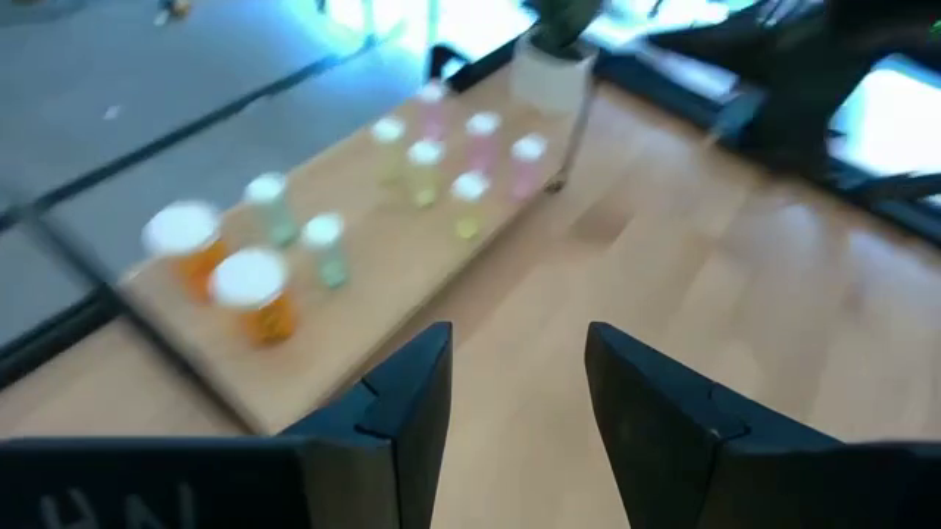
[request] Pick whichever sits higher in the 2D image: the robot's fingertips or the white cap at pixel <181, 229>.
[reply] the white cap at pixel <181, 229>
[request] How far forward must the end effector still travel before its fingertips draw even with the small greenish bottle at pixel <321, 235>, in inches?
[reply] approx. 9.4in
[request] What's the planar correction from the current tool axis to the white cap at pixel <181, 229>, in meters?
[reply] 0.217m to the left; 0.032m down
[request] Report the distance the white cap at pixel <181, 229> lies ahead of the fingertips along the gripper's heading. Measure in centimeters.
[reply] approx. 22.3cm
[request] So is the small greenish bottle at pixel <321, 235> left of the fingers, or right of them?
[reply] left
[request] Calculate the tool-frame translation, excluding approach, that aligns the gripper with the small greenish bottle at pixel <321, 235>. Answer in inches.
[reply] 4.9in to the left; 1.6in down
